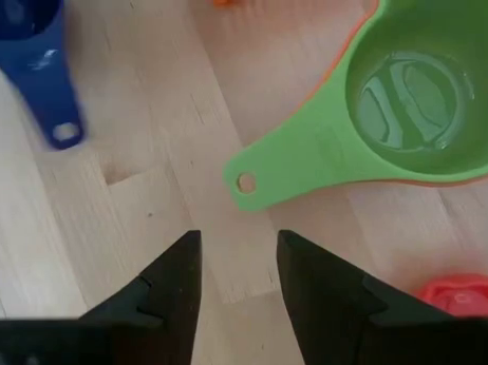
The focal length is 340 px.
If the green cup at [425, 96] were slid straight up to the top edge of the photo, would it still be in the left half? Format: JSON
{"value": "no"}
Which way, right or left, should you tell someone standing behind the camera and facing the same way to turn so the red cup at [477, 299] is straight ahead? Format: JSON
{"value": "right"}
If a curtain were drawn across the photo starting from the right edge, would the green cup at [425, 96] be hidden before the centre is? Format: JSON
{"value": "yes"}
